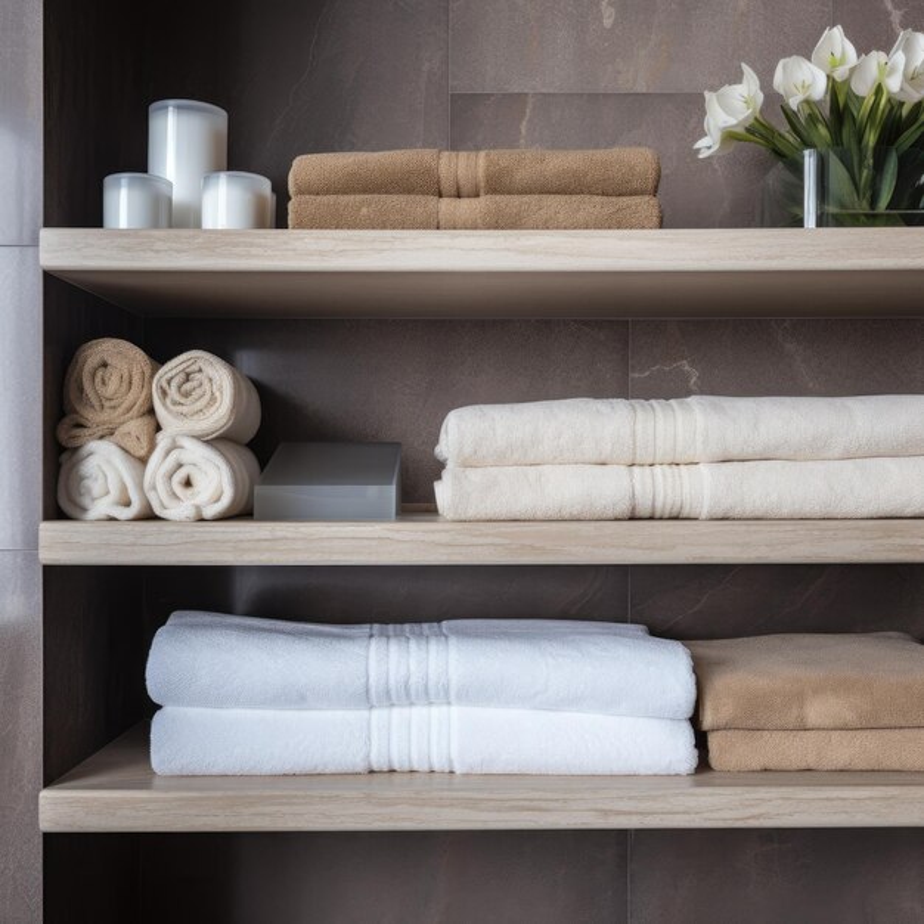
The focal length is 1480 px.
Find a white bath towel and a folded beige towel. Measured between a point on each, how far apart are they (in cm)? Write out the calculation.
White bath towel: pixel (418, 666), depth ≈ 119.6 cm
Folded beige towel: pixel (473, 213), depth ≈ 118.6 cm
Gap across the image ≈ 36.7 cm
Depth gap = 119.6 - 118.6 = 1.0 cm
Total distance = sqrt(gap across the image^2 + depth gap^2) = sqrt(36.7^2 + 1.0^2) = 36.7 cm
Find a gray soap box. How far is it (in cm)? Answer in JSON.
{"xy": [331, 481], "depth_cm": 123.2}
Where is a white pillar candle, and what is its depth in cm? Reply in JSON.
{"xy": [186, 151], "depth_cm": 127.7}
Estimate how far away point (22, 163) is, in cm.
116.7
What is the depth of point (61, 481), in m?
1.191
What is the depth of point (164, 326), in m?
1.402
